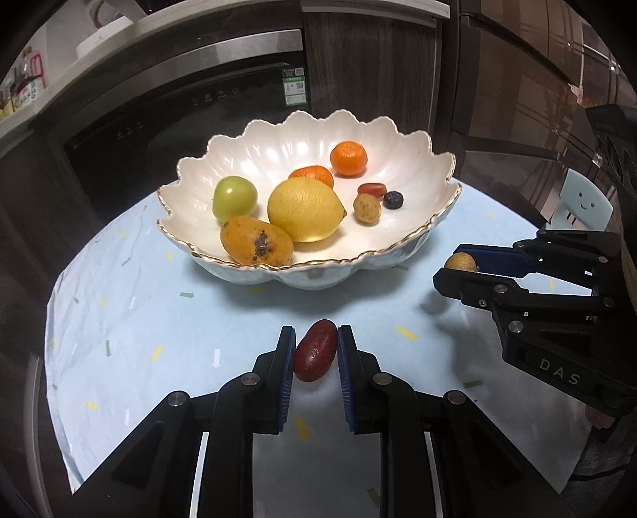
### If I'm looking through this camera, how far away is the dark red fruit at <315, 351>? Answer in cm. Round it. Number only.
11

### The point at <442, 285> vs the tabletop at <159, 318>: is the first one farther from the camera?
nope

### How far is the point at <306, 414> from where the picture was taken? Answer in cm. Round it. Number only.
13

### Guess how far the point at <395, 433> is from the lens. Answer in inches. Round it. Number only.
2

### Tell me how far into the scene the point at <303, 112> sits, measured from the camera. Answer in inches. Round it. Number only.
12

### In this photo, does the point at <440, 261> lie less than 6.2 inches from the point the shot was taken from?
nope

